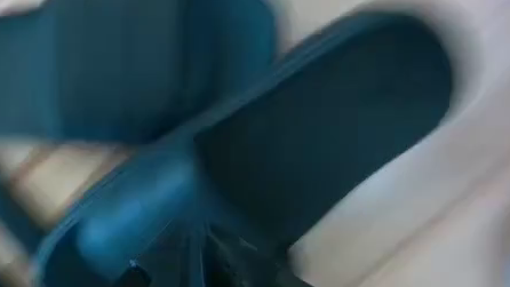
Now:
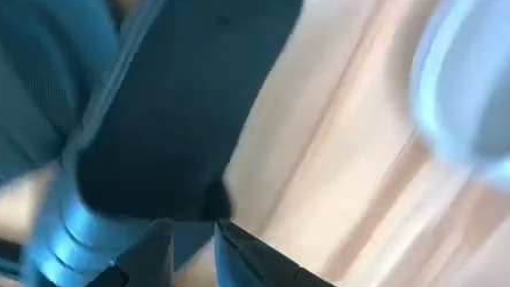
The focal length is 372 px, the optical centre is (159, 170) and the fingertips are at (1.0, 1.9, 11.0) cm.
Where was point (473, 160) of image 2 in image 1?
out of view
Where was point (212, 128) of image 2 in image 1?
[315, 184]
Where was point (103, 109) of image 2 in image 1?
[238, 104]
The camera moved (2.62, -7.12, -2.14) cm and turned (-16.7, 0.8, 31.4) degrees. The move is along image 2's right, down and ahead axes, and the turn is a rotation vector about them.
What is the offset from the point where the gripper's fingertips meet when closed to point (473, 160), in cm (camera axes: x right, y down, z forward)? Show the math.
Same point in image 1: out of view, so can't triangulate
Estimated depth ≈ 20.9 cm
Right of the camera ≈ 17.9 cm
Down from the camera ≈ -0.5 cm
From the fingertips = (right, down, depth) - fingertips = (17.9, -0.5, 20.9) - (1.0, 1.9, 11.0) = (16.9, -2.4, 9.9) cm
If I closed now, would that point be between the fingertips? no
